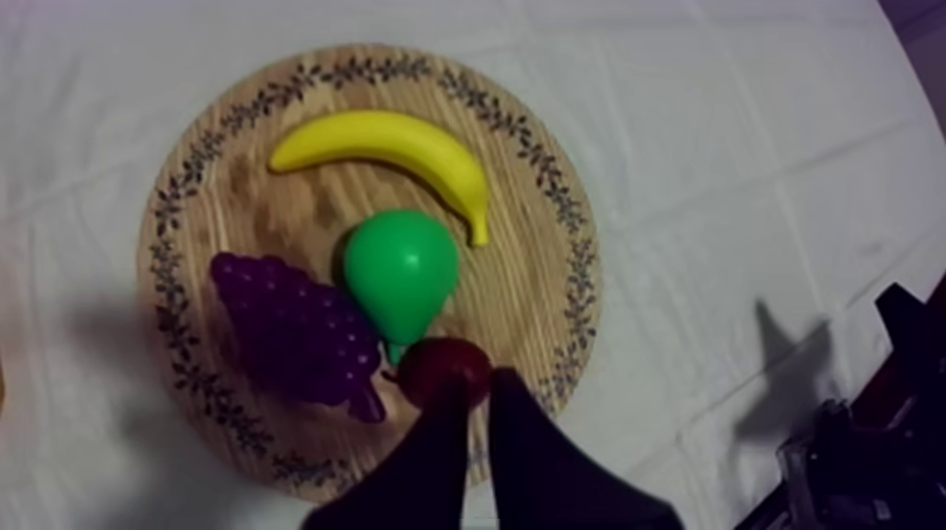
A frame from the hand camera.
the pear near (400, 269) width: 6.7 cm.
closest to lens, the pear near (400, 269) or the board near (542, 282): The pear.
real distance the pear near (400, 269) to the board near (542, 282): 12.4 cm.
